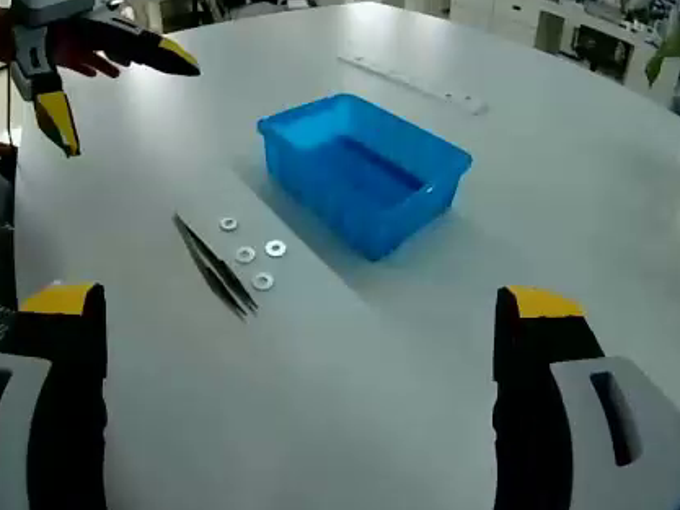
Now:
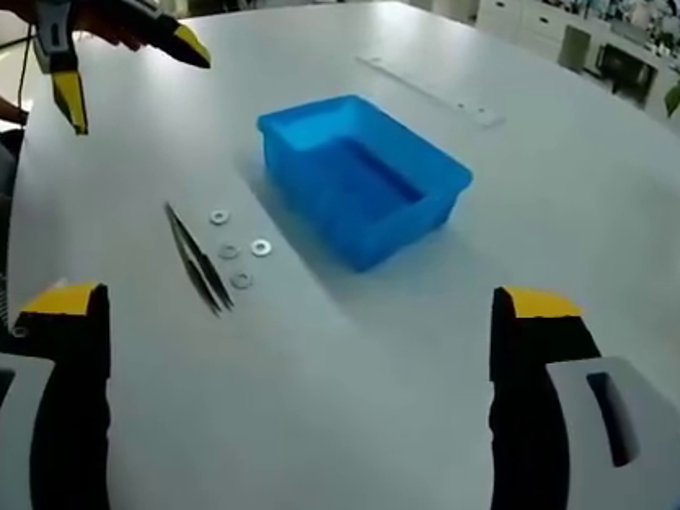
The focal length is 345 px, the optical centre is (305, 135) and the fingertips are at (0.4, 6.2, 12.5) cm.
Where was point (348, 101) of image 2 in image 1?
[341, 100]
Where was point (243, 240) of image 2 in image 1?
[257, 243]
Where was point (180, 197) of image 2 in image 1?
[186, 208]
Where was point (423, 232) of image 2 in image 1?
[429, 218]
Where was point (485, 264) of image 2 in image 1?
[491, 245]
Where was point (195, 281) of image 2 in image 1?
[215, 287]
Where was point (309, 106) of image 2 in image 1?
[305, 107]
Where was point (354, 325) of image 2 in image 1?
[369, 314]
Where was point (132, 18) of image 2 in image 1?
[113, 37]
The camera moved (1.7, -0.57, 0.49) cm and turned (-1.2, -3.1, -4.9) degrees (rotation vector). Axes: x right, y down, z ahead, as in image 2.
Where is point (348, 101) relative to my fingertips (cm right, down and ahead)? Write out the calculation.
Match in image 1: (341, 100)
Lens distortion: small
With the camera's turn undone = (341, 100) rotated by (1.2, 3.1, 4.9) degrees = (363, 96)
Shift in x = 363 - 348 = 15 px
Pixels from centre = 363 - 305 = 58 px
Depth = (focal length * move right - pixels from centre * move ahead) / shift = (345 * 1.7 - 58 * 0.49) / 15 = (586.5 - 28.42) / 15 = 558.08 / 15 = 37.2 cm
Right of the camera = (x - centre x) * depth / focal length = (348 - 305) * 37.2 / 345 = 4.6 cm
Down from the camera = (y - centre y) * depth / focal length = (101 - 135) * 37.2 / 345 = -3.7 cm
Offset = (right, down, depth) - fingertips = (4.6, -3.7, 37.2) - (0.4, 6.2, 12.5) = (4.2, -9.9, 24.7) cm
Would closing now pinch that exact spot? no
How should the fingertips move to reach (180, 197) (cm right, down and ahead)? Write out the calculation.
Match in image 1: (186, 208)
Lens distortion: small
With the camera's turn undone = (186, 208) rotated by (1.2, 3.1, 4.9) degrees = (202, 190)
Shift in x = 202 - 180 = 22 px
Pixels from centre = 202 - 305 = -103 px
Depth = (focal length * move right - pixels from centre * move ahead) / shift = (345 * 1.7 - (-103) * 0.49) / 22 = (586.5 - (-50.47)) / 22 = 636.97 / 22 = 29.0 cm
Right of the camera: about -11.1 cm
Down from the camera: about 5.5 cm
Offset = (right, down, depth) - fingertips = (-11.1, 5.5, 29.0) - (0.4, 6.2, 12.5) = (-11.5, -0.7, 16.5) cm
Would closing now pinch that exact spot? no
